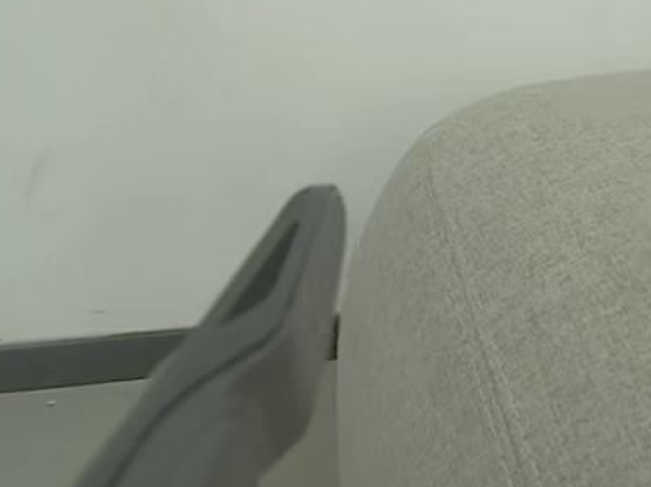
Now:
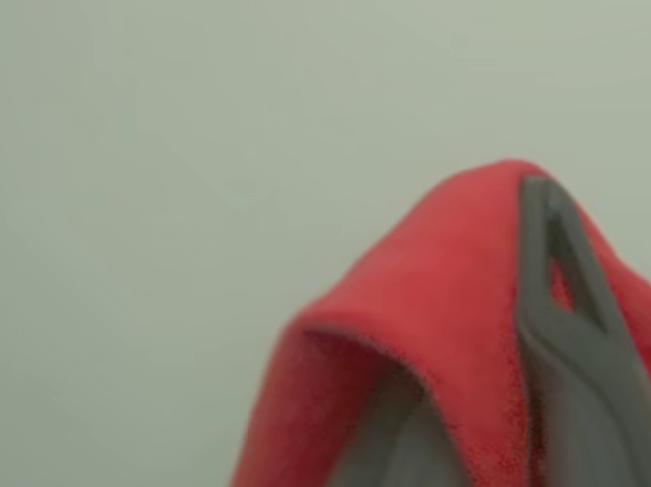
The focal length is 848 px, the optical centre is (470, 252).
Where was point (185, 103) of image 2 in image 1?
out of view
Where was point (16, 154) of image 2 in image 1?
out of view
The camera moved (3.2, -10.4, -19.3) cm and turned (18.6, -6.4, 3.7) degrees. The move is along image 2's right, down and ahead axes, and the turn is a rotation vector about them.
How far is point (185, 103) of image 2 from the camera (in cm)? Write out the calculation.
Match in image 1: out of view, so can't triangulate
Depth by eye ~ 68.1 cm
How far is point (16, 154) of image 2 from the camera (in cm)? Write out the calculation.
Match in image 1: out of view, so can't triangulate
Depth by eye ~ 68.1 cm
